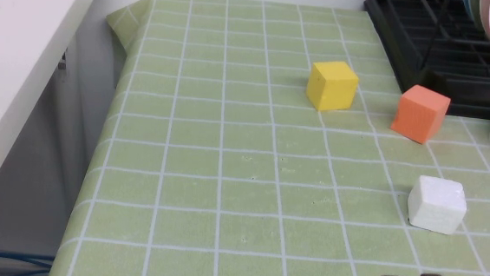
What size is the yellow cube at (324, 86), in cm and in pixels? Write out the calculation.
Physical size: about 5.2 cm
Opposite edges: (307, 86), (356, 86)
Size in pixels = 356 - 307 = 49 px
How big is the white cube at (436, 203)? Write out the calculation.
Physical size: about 4.6 cm
Opposite edges: (408, 197), (466, 211)
Size in pixels = sqrt((466 - 408)^2 + (211 - 197)^2) = 60 px
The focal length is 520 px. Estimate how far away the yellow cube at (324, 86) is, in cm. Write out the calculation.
Distance = focal length * physical size / size in pixels = 520 * 5.2 / 49 = 55.2 cm
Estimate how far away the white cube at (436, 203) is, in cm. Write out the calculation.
Distance = focal length * physical size / size in pixels = 520 * 4.6 / 60 = 39.9 cm
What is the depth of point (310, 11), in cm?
75.4
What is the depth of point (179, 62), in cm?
61.0
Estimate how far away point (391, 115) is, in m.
0.549
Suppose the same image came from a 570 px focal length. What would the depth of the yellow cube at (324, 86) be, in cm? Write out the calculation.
Distance = focal length * physical size / size in pixels = 570 * 5.2 / 49 = 60.5 cm
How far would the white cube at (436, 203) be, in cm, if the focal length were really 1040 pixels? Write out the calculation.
Distance = focal length * physical size / size in pixels = 1040 * 4.6 / 60 = 79.7 cm
